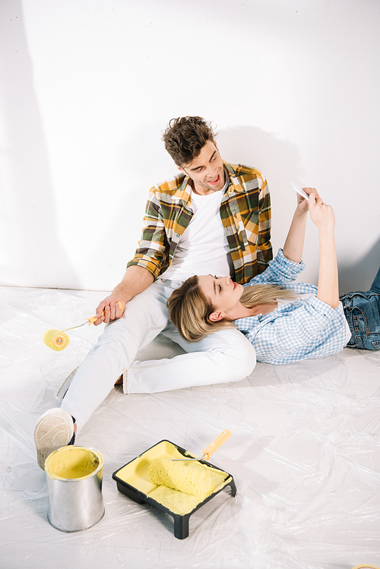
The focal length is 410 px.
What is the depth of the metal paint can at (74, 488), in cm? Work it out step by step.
Edge pixels: (73, 445), (73, 531)
True span ≈ 20.3 cm
Span in the image = 531 - 445 = 86 px
Distance = focal length * true span / span in the image = 410 * 20.3 / 86 = 96.8 cm
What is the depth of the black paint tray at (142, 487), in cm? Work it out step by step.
Edge pixels: (113, 473), (188, 534)
True span ≈ 25.3 cm
Span in the image = sqrt((188 - 113)^2 + (534 - 473)^2) = 97 px
Distance = focal length * true span / span in the image = 410 * 25.3 / 97 = 106.9 cm
